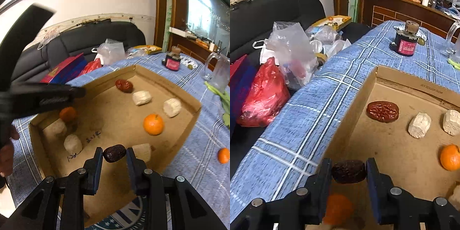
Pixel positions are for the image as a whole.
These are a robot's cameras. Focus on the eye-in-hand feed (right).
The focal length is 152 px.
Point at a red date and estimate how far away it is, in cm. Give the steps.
Position in the image: (382, 110)
Edges: (366, 111), (399, 111)
Apparent span = 399 - 366 = 33 px
Physical span ≈ 4.4 cm
Depth = focal length × physical span / apparent span = 152 × 4.4 / 33 = 20.3 cm
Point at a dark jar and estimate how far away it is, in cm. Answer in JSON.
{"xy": [406, 41], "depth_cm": 30.5}
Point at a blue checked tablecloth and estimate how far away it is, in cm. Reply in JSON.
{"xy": [305, 119], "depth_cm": 19.9}
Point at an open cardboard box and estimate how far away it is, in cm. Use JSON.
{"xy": [428, 86], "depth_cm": 22.1}
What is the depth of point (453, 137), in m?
0.20
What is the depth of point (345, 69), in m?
0.27
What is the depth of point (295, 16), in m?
0.80
